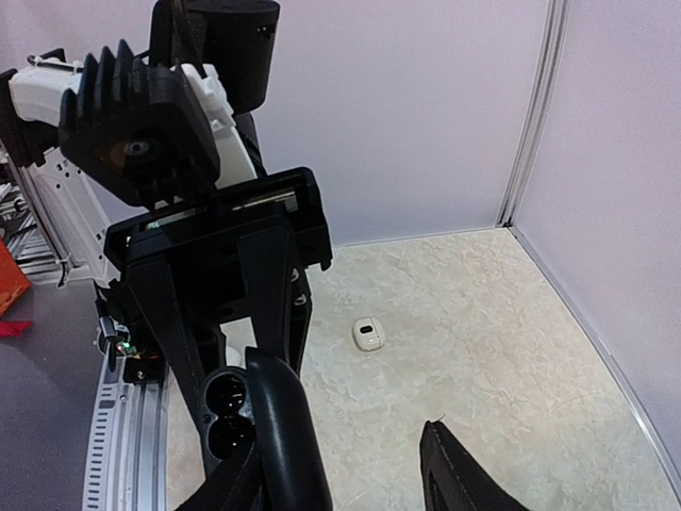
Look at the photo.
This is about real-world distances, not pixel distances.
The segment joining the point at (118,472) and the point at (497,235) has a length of 0.827 m.
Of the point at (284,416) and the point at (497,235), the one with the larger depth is the point at (497,235).
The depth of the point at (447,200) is 0.769 m.
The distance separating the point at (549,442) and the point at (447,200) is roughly 0.530 m.
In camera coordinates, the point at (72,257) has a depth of 0.651 m.
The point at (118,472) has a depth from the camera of 0.363 m.
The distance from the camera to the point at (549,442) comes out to 0.408 m.
